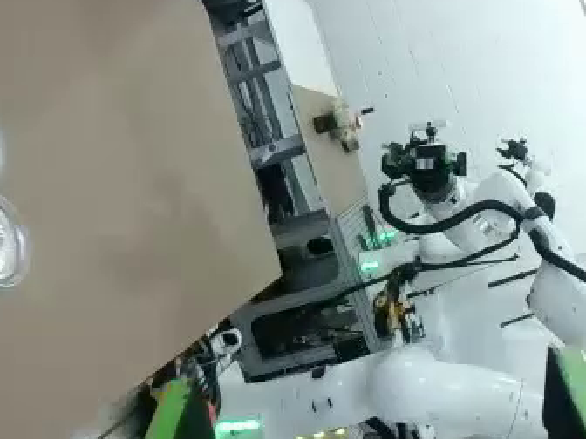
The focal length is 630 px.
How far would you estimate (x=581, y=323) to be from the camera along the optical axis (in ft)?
3.199

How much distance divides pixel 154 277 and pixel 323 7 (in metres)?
4.177

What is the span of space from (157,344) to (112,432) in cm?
18.4

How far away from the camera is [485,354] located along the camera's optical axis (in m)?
3.153

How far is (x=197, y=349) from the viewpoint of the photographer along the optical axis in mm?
1108

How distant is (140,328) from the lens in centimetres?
71.8

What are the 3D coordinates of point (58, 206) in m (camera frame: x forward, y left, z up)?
(0.632, 0.247, 0.013)

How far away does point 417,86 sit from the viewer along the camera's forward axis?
14.669 feet

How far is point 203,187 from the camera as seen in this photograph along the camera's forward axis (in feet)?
3.337

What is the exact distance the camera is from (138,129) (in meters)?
0.857

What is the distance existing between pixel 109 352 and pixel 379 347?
2.416 meters

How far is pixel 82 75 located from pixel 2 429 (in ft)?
1.456

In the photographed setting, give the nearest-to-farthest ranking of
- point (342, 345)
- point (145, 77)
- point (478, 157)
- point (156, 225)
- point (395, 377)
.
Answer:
point (156, 225) < point (145, 77) < point (395, 377) < point (342, 345) < point (478, 157)

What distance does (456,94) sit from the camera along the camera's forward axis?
4.394 m

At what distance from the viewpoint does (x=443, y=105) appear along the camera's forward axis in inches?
174.53

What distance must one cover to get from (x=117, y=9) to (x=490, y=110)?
3878 mm

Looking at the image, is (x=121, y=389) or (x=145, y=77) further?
(x=145, y=77)

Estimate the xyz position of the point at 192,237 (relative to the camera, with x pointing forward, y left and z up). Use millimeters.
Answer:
(931, 150, -28)

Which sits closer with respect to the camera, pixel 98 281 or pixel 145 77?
pixel 98 281

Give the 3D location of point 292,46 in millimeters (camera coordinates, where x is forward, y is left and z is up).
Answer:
(3029, 14, 854)

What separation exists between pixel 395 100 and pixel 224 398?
3734 mm

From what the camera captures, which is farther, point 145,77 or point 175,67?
point 175,67

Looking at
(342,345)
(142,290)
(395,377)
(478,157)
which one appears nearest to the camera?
(142,290)
